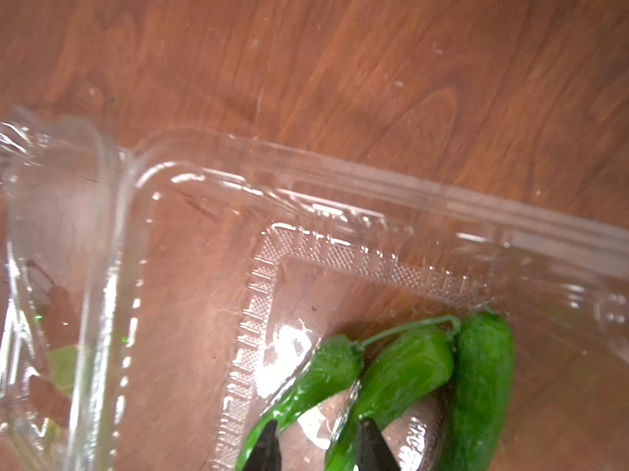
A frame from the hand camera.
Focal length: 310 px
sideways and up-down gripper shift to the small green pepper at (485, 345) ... Right: 5 cm, up: 2 cm.
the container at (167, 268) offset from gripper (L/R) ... Left: 7 cm.
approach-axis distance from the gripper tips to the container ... 6 cm.
